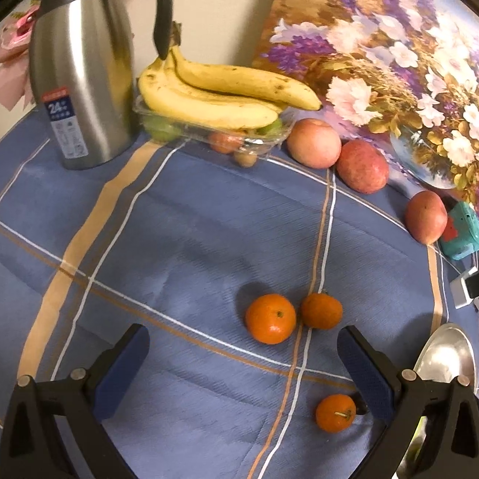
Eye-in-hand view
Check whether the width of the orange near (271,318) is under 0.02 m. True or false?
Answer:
False
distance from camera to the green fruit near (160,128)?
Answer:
Estimated at 21.7 cm.
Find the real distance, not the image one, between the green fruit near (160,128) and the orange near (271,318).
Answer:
~23.2 cm
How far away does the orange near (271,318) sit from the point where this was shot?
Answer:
It's roughly 16.1 cm from the lens.
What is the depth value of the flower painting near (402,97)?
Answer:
The depth is 19.3 cm.
